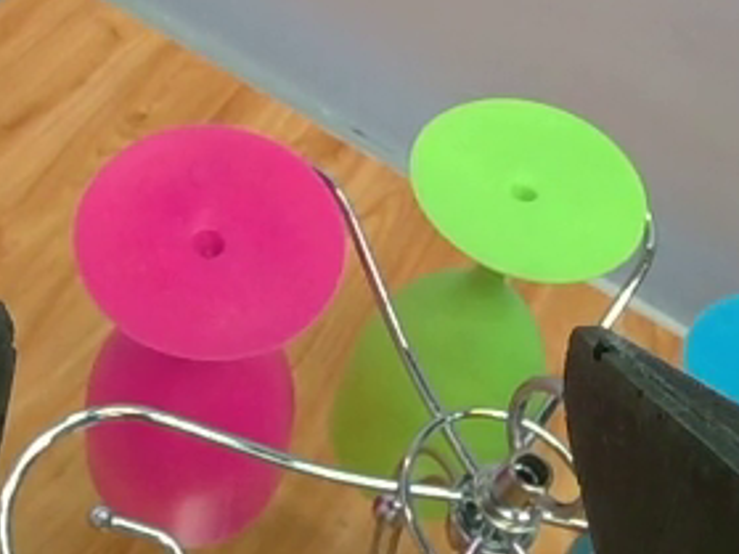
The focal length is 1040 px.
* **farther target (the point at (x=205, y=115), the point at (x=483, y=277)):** point at (x=205, y=115)
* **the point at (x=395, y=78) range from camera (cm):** 81
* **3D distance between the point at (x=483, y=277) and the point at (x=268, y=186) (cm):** 11
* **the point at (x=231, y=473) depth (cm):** 37
